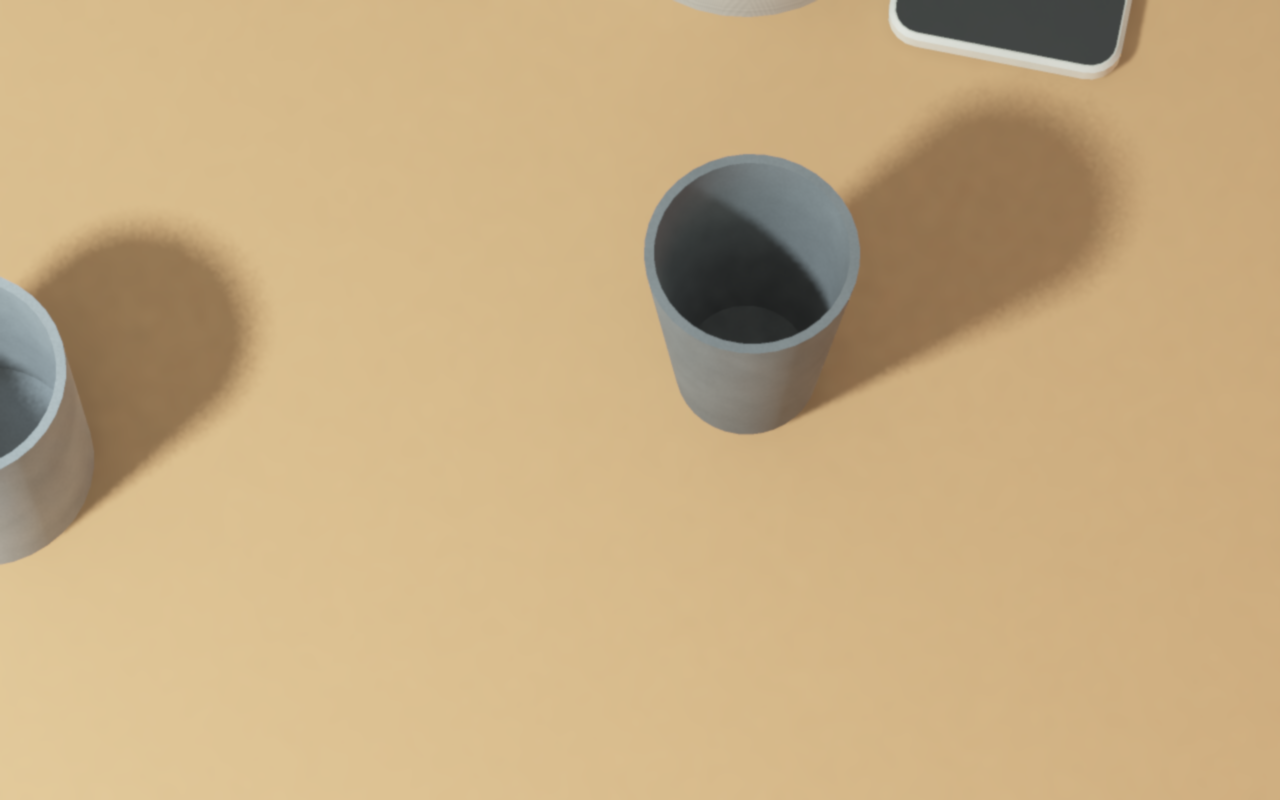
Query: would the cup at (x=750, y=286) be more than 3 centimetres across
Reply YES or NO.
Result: YES
